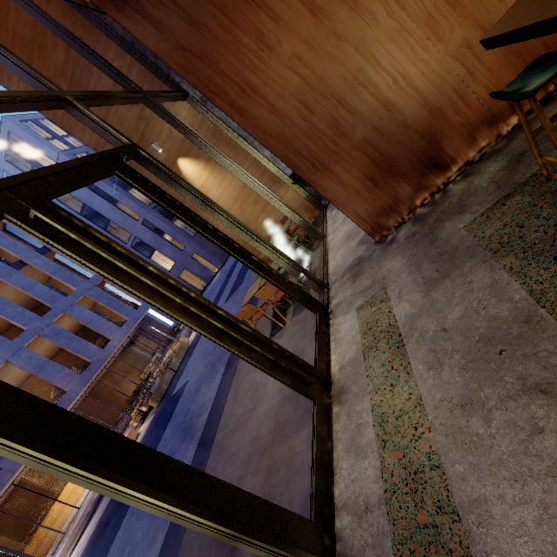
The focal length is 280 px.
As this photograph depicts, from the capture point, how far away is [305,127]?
349 cm

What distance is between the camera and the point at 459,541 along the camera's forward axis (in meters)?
1.51

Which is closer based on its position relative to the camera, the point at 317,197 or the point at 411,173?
the point at 411,173

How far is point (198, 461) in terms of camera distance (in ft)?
19.8

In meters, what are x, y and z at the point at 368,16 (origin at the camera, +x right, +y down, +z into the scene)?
(0.93, -2.69, 2.86)

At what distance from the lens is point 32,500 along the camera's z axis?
55.8 ft

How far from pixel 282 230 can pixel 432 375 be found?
5545mm

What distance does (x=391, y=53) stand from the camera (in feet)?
9.82

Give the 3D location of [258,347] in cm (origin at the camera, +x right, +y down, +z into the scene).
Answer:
(-20, 68, 276)

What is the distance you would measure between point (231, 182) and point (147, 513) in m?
8.75

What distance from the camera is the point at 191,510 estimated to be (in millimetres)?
1668

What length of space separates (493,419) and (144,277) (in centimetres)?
275

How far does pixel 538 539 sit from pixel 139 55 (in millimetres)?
9502

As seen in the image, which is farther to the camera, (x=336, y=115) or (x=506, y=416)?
(x=336, y=115)

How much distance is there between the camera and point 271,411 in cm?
394

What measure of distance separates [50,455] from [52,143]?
43.1m

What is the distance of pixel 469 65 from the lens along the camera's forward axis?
2965mm

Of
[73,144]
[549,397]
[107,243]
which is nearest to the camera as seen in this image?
[549,397]

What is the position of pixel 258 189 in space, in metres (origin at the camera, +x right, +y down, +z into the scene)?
(-0.42, -1.91, 5.96)

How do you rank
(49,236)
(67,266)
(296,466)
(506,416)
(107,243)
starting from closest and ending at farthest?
(506,416) → (49,236) → (107,243) → (296,466) → (67,266)

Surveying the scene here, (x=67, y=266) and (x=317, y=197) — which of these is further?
(x=67, y=266)

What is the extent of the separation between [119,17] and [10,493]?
25208 mm

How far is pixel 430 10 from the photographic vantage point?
2.78 m
